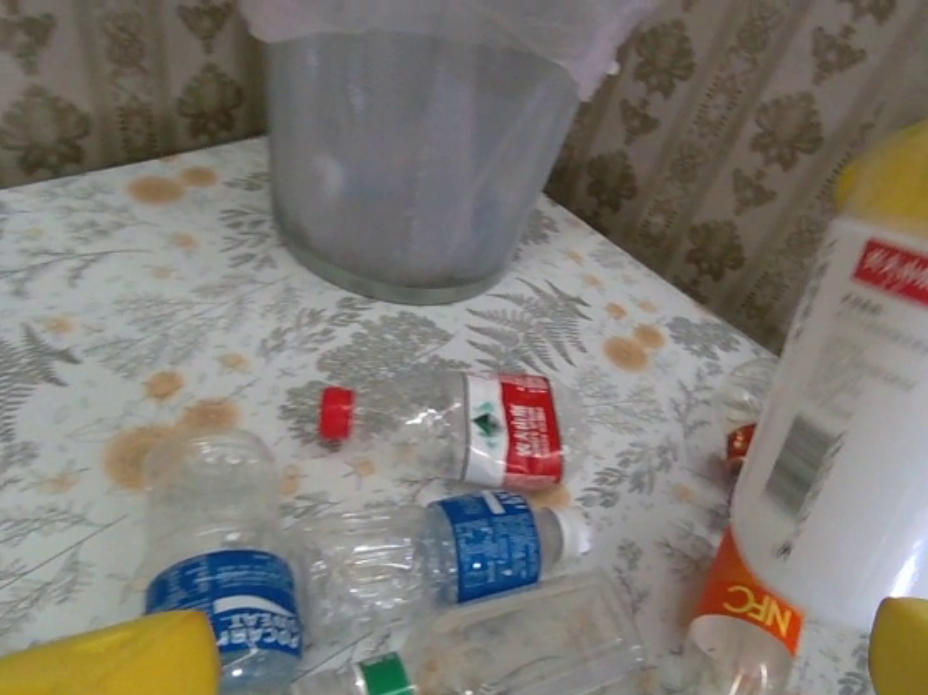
[request] If the items were listed from top to bottom as they appear in the image, would the green-banded bottle near (488, 665) come before the red-labelled bottle near (488, 428)? Format: JSON
[reply] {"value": "no"}
[request] With y measured upward from the image's bottom edge, is the y of the blue-labelled bottle near (479, 549) less than the y of the green-banded bottle near (488, 665)? Format: JSON
[reply] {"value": "no"}
